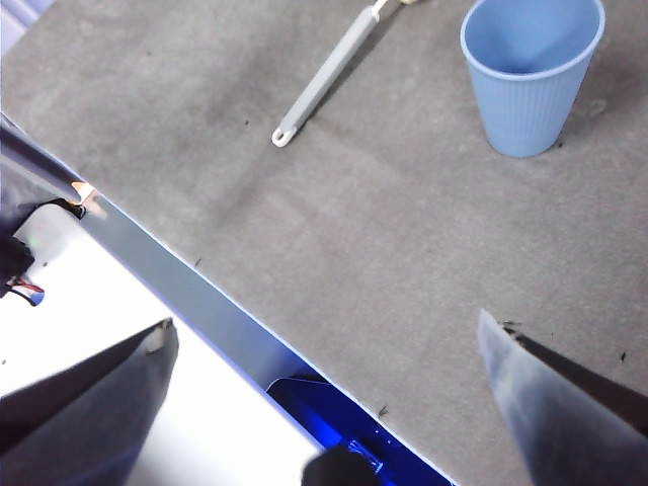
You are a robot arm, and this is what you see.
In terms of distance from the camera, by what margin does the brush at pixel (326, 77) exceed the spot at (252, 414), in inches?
3

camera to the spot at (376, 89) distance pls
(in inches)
17

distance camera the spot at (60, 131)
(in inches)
22

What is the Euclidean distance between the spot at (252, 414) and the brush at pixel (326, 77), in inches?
12

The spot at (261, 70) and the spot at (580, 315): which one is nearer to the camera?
spot at (580, 315)

